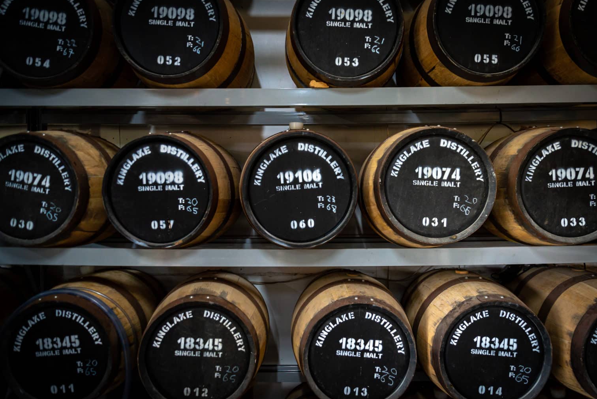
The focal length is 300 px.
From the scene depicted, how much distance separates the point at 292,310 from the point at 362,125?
4.23 ft

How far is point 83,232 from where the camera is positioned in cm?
141

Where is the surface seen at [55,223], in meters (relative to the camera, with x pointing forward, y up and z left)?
(1.33, -0.10, 1.08)

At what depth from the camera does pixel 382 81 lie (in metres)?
1.43

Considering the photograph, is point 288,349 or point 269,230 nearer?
point 269,230

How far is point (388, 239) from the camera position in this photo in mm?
1423

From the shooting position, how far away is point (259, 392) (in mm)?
2022

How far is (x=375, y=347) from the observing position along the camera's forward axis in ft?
4.25

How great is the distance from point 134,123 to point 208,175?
2.85ft

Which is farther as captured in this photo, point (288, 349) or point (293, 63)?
point (288, 349)

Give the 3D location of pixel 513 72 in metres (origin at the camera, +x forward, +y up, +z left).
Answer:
(1.34, 0.56, -0.95)

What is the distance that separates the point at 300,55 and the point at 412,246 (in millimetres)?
981

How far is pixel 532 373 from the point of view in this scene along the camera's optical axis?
130cm

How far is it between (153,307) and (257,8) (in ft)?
6.25

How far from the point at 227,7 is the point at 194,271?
1.51 m

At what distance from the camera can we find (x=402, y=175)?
127 centimetres

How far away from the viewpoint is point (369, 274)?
6.45 ft

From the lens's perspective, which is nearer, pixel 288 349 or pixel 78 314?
pixel 78 314

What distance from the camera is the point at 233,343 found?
1.31 meters

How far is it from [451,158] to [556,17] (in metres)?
0.85

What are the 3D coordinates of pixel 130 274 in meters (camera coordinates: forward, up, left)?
(1.75, -0.44, 0.97)
